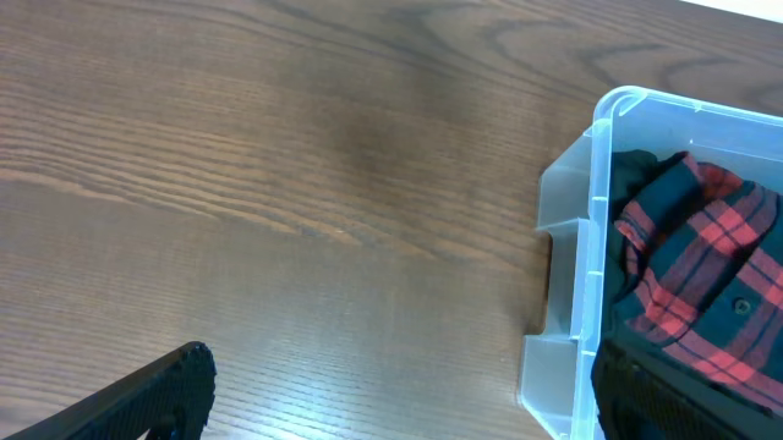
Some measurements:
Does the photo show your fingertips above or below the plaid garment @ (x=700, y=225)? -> below
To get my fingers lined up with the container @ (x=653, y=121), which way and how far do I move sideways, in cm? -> right 20.1
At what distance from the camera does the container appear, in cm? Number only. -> 30.4
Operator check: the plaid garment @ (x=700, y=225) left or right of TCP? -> right
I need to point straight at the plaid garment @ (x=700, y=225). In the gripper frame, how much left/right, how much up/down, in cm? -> right 23.1 / down 6.1
